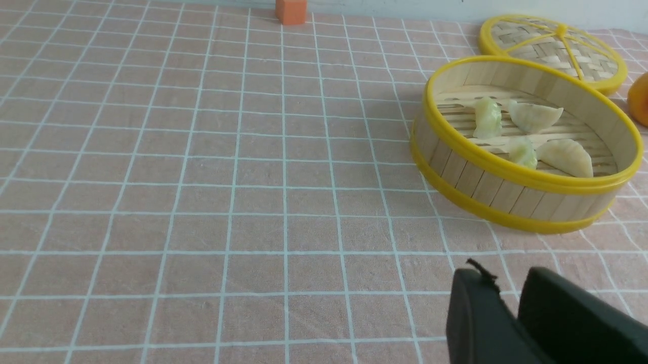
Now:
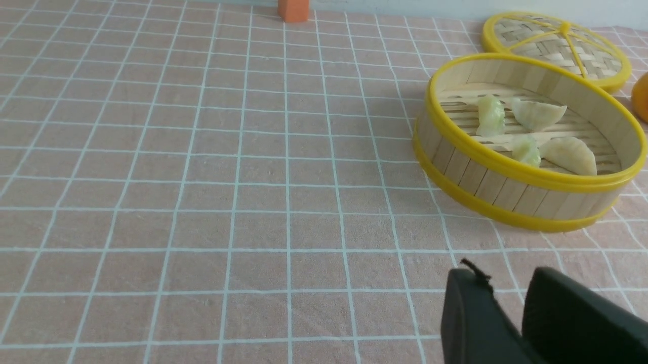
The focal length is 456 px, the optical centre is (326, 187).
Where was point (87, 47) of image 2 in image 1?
[84, 49]
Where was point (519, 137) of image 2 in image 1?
[515, 139]
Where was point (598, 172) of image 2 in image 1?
[594, 174]
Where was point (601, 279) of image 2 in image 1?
[598, 281]
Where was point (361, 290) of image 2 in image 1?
[358, 293]
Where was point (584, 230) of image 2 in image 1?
[581, 232]
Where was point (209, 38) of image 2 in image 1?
[206, 40]
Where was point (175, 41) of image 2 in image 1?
[172, 43]
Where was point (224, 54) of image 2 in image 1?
[221, 57]
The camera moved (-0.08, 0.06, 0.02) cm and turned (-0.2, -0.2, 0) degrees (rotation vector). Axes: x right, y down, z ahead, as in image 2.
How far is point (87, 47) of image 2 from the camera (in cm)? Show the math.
In image 1: (84, 49)
Lens distortion: small
Corrected for the turn = (84, 49) rotated by (0.2, 0.2, 0) degrees = (86, 48)
Disparity in x = 86 − 87 = -1 px, too small to triangulate
Depth ≈ 57.5 cm
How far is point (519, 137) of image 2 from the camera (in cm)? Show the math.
In image 1: (515, 139)
Lens distortion: small
Corrected for the turn = (515, 139) rotated by (0.2, 0.2, 0) degrees = (517, 137)
Disparity in x = 517 − 519 = -2 px, too small to triangulate
Depth ≈ 46.3 cm
